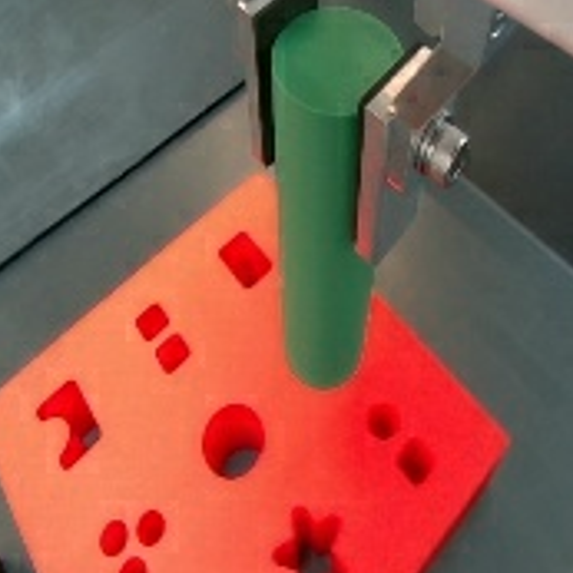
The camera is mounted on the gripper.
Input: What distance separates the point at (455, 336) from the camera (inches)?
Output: 15 in
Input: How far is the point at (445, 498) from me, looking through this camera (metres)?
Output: 0.27 m
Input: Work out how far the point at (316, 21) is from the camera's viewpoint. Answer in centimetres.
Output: 13 cm
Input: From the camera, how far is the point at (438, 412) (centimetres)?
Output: 30 cm
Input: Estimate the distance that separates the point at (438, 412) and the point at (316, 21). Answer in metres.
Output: 0.22 m
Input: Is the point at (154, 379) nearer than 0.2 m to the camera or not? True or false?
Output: false
